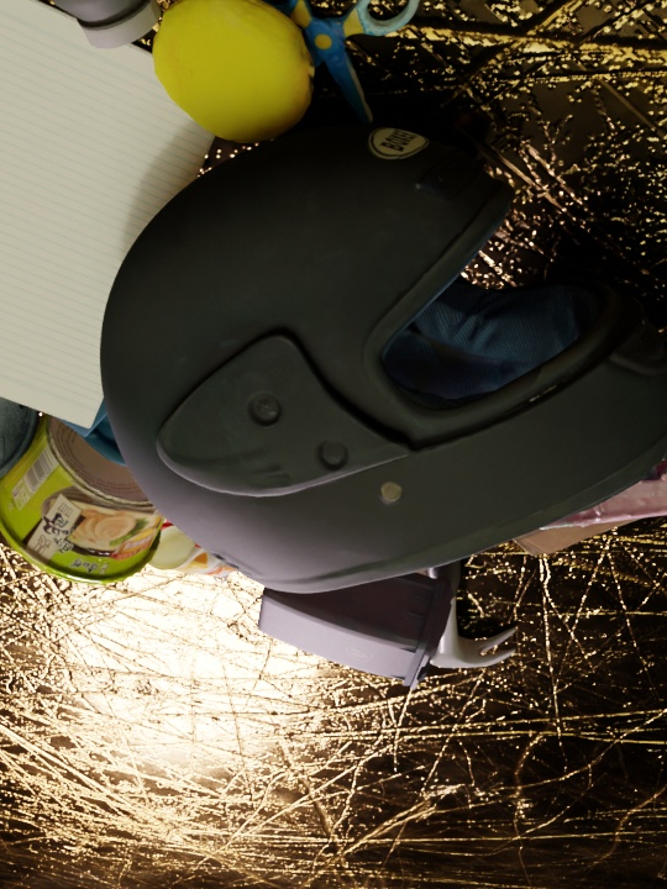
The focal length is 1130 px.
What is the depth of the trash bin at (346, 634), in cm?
101.6
